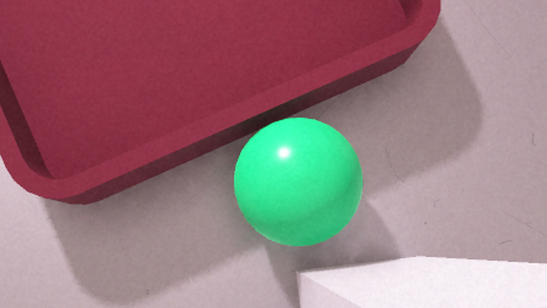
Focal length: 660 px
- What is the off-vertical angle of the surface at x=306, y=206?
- 64°
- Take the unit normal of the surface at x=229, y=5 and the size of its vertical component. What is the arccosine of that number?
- 0°
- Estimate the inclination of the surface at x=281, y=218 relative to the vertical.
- 47°
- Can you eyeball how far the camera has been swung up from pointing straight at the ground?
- 8°
